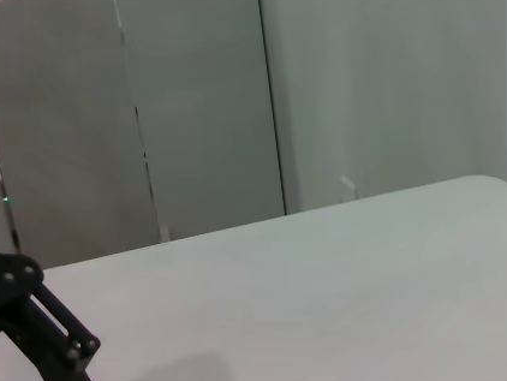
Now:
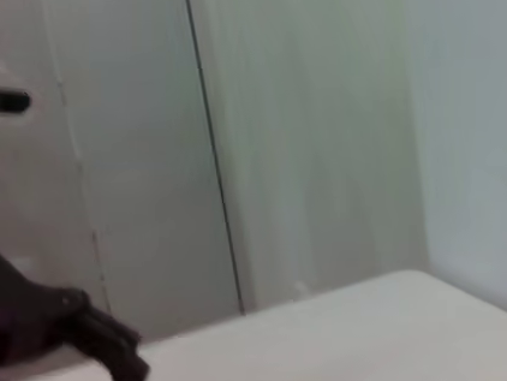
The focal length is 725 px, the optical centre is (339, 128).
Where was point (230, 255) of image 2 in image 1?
[274, 142]
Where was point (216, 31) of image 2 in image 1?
out of view
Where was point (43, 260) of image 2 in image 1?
[84, 131]
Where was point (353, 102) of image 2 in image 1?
out of view
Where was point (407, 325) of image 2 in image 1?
[484, 244]
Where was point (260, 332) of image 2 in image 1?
[309, 236]
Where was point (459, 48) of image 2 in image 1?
out of view
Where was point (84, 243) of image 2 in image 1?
[126, 117]
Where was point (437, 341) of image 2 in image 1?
out of view
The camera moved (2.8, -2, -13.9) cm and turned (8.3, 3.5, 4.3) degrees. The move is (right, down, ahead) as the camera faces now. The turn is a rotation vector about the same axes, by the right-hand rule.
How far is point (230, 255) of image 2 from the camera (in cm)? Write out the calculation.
Same point in image 1: (274, 142)
Lens distortion: small
With the camera's turn undone = (274, 142) rotated by (-8.3, -3.5, -4.3) degrees = (233, 255)
Shift in x = 233 - 230 = 3 px, too small to triangulate
Depth by eye ~ 222.2 cm
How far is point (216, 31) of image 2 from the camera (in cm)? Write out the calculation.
Same point in image 1: out of view, so can't triangulate
Depth by eye ~ 190.8 cm
